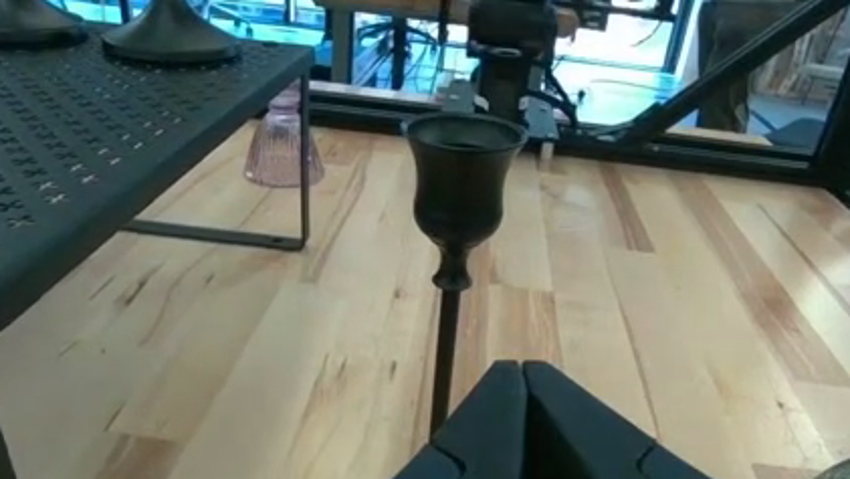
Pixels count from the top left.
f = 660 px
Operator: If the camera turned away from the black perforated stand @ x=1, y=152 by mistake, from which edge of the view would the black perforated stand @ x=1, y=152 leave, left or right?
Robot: Left.
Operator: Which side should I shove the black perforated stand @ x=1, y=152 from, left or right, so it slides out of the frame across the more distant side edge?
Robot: Left.
